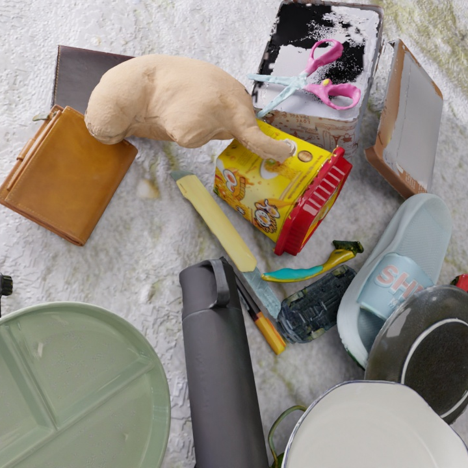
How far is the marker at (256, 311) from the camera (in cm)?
65.6
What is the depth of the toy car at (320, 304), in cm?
66.8
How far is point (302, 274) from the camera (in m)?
0.650
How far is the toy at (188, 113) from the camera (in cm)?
62.9
